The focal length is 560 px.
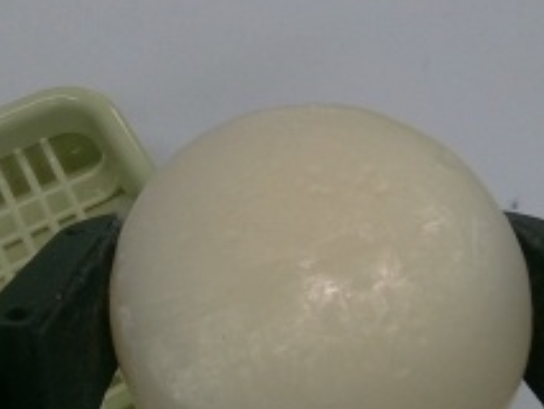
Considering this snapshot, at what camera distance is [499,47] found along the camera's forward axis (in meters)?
0.24

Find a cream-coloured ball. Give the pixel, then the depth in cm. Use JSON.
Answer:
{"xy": [323, 308], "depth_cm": 7.1}

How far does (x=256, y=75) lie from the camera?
8.97 inches

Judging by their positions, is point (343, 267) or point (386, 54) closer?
point (343, 267)

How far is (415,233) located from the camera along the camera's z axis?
0.08 m

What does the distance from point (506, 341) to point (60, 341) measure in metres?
0.06

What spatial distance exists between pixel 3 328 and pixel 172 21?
20.1cm

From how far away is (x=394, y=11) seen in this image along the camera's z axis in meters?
0.25

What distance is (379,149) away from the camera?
0.08 meters

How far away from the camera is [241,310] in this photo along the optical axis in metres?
0.07

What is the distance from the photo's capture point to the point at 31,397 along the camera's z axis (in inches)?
2.56

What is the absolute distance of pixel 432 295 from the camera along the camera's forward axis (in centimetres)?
7.3

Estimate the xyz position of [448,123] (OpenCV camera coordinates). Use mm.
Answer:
(69, -32, 221)

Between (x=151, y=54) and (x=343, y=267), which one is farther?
(x=151, y=54)

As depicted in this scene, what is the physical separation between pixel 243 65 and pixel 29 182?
0.325ft

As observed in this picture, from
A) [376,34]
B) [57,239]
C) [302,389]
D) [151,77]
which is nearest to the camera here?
[302,389]

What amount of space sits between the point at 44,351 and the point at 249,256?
28mm

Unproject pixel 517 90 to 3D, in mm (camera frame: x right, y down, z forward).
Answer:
(101, -47, 232)
